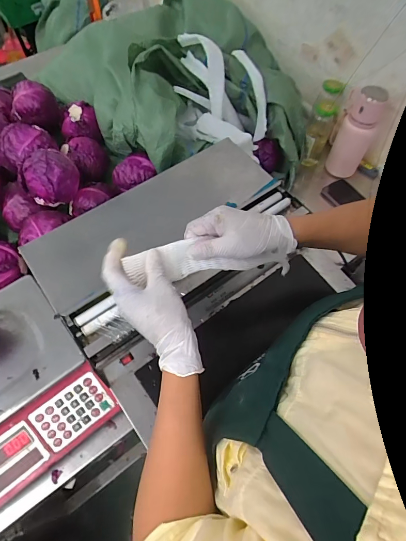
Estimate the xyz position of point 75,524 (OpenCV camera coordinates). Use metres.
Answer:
(-0.397, 0.789, 1.041)

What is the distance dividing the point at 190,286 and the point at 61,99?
66.1cm

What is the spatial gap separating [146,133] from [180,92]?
0.499ft

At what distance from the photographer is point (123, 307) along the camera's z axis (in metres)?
0.374

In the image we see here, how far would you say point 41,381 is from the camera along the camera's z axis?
21.26 inches

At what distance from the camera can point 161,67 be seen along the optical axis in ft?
2.357

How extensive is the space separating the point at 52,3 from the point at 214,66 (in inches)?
31.80

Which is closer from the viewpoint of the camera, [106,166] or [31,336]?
[31,336]

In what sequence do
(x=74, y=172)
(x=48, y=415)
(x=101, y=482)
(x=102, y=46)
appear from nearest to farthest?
1. (x=48, y=415)
2. (x=74, y=172)
3. (x=102, y=46)
4. (x=101, y=482)

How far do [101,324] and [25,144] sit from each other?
0.459 metres

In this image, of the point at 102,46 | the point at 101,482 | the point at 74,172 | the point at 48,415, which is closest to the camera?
the point at 48,415

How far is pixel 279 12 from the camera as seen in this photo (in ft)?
2.523

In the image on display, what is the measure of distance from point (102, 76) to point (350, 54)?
57.7 cm

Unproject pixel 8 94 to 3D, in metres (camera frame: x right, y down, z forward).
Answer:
(-0.506, -0.458, 0.870)

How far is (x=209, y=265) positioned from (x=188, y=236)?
0.047 metres

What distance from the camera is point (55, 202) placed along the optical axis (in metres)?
0.697

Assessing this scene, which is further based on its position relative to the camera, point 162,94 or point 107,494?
point 107,494

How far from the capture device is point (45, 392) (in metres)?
0.538

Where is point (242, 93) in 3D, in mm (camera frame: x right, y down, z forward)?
(93, -418, 790)

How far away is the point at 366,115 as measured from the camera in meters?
0.736

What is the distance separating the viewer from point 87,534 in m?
1.066

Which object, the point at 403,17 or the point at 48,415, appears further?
the point at 403,17

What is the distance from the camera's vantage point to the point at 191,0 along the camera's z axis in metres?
0.804
